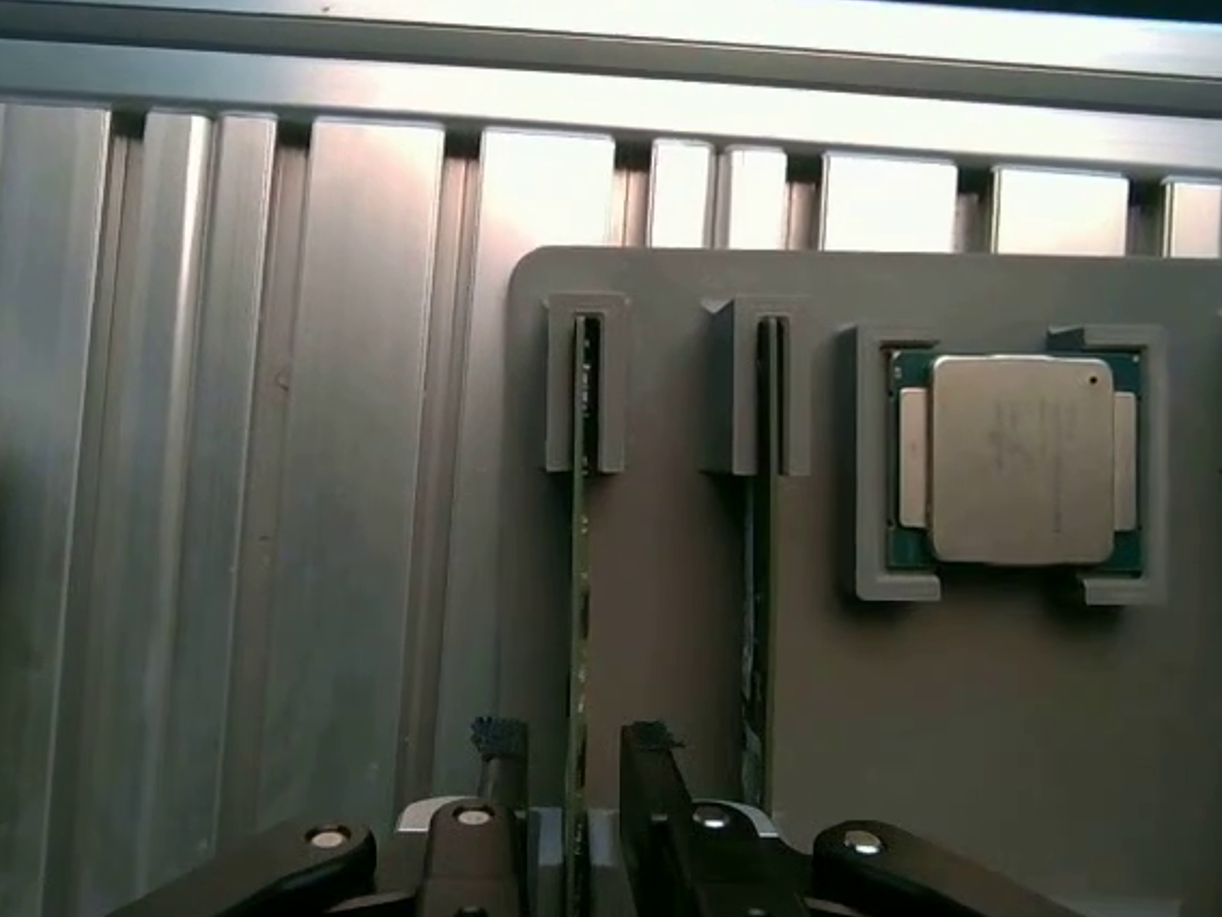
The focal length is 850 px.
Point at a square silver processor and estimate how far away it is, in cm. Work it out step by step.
Pixel: (1020, 491)
Endpoints: (1021, 356), (1021, 565)
Size in pixels = 565 − 356 = 209 px
Actual size ≈ 4.3 cm
Distance = focal length × actual size ÷ size in pixels = 850 × 4.3 ÷ 209 = 17.5 cm
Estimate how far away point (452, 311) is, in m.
0.198
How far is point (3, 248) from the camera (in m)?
0.199
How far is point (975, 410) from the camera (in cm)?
17.2
